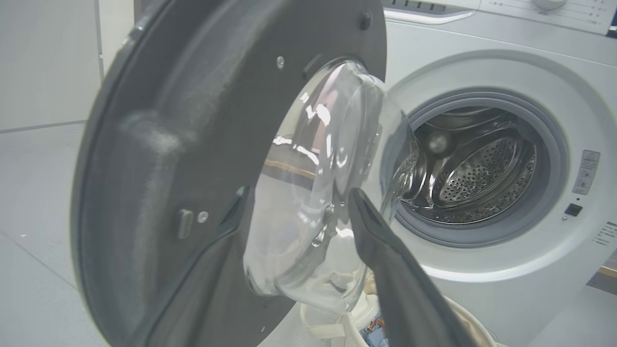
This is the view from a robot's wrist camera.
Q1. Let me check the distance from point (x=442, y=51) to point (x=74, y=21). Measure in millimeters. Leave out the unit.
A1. 1790

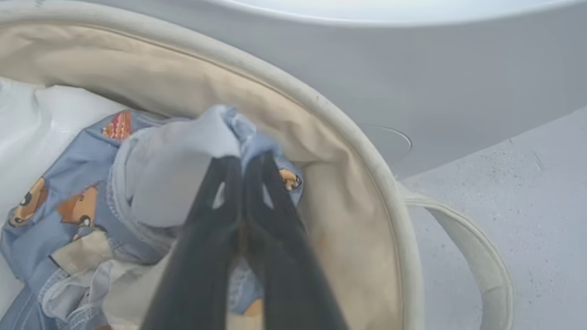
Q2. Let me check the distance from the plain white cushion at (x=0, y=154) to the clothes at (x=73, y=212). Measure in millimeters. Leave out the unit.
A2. 74

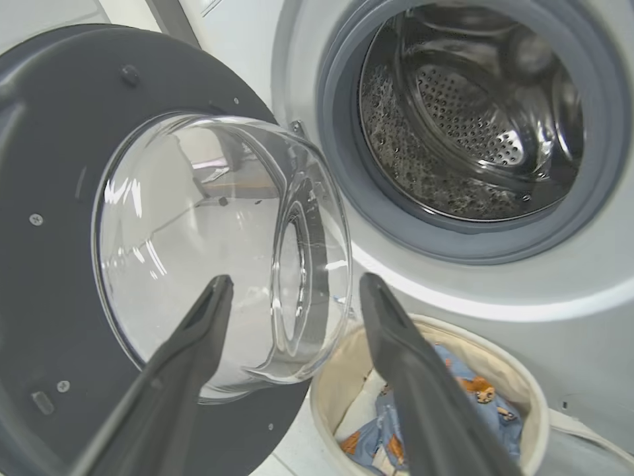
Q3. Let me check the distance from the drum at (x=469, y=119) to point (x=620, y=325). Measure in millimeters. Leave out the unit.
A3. 494

